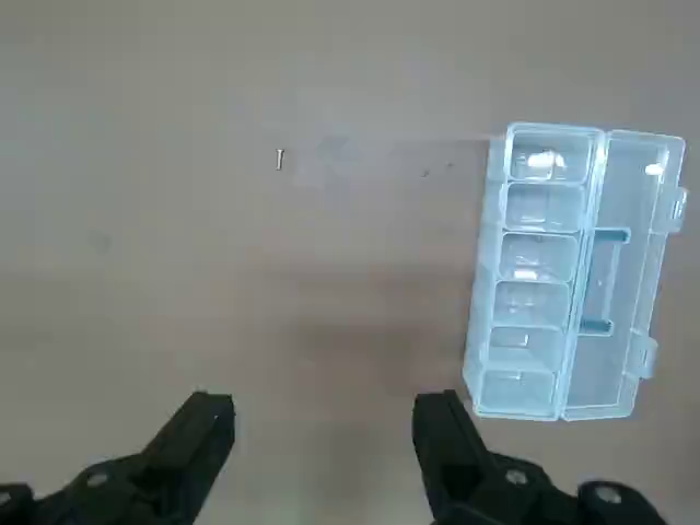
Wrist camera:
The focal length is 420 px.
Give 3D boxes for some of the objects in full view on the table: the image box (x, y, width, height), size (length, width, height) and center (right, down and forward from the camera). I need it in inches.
- clear plastic compartment box: [464, 122, 223, 298]; [14.8, 9.3, 3.8]; [11.2, 0.9, 21.4] in

